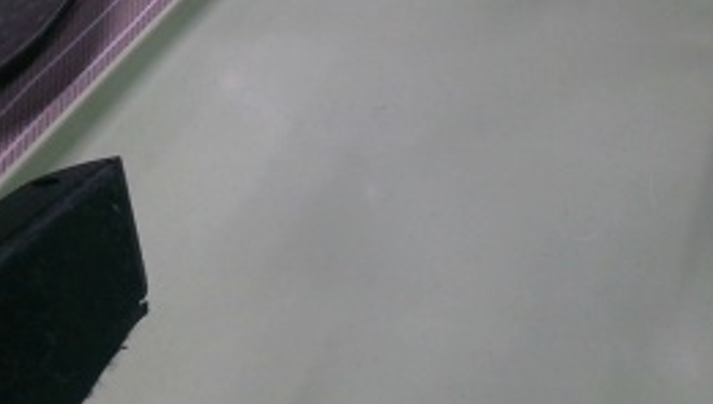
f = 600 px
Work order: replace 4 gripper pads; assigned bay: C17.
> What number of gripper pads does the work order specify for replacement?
4 gripper pads
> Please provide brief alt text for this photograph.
Close view of a pale, nearly empty surface
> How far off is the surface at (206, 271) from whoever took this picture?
about 20.4 cm
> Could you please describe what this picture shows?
The picture shows a smooth, pale grey-green surface with a raised edge, a black gripper part at the lower left, and a striped pinkish-purple material with a dark object in the upper left corner.
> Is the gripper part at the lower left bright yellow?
No, it is black.
